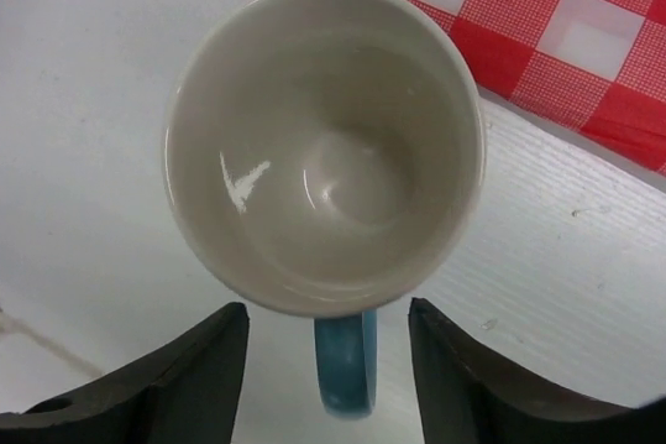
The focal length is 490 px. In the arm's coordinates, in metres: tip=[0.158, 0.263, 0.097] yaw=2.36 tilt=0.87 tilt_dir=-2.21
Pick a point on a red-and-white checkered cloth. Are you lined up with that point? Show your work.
Red-and-white checkered cloth: pixel (612, 41)
Going straight down, the gripper lands at: (327, 311)
Error right in the image ≈ 0.099 m
Error up in the image ≈ 0.096 m
Image right, in the arm's axes = (cos(yaw), sin(yaw)) = (cos(2.36), sin(2.36)) = (-0.710, 0.704)
Image up, in the arm's axes = (-sin(yaw), cos(yaw)) = (-0.704, -0.710)
Move = error right · image right + error up · image up = 0.099 · (-0.710, 0.704) + 0.096 · (-0.704, -0.710) = (-0.138, 0.002) m
New position = tip + move = (0.158, 0.263) + (-0.138, 0.002) = (0.020, 0.265) m
Distance to move = √((-0.138)² + 0.002²) = 0.138 m
Lined up (within 0.02 m)? 0.138 ≥ 0.02, so no
